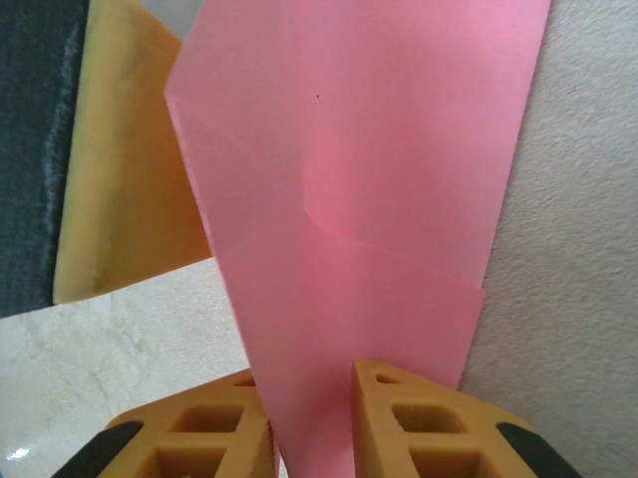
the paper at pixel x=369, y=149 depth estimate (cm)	9
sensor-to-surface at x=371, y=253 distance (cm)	9
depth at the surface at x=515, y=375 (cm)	8
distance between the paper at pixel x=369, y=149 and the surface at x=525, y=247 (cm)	4
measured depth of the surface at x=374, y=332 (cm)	9
